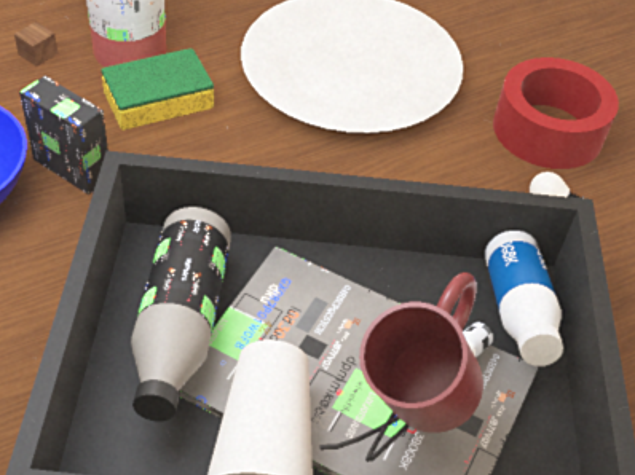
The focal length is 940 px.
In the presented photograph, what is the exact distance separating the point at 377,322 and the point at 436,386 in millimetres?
84

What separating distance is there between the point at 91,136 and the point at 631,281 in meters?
0.48

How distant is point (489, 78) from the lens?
38.71 inches

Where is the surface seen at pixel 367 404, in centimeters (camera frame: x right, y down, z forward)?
(3.7, 12.4, 69.9)

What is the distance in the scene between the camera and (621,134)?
3.087 ft

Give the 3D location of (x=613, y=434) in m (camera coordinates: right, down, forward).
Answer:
(0.196, 0.131, 0.629)

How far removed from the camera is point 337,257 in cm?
80.4

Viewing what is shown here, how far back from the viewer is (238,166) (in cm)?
76.5

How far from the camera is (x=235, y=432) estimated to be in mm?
616

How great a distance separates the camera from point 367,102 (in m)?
0.94

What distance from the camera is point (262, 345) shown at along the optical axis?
66.6 centimetres

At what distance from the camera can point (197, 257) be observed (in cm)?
71.3
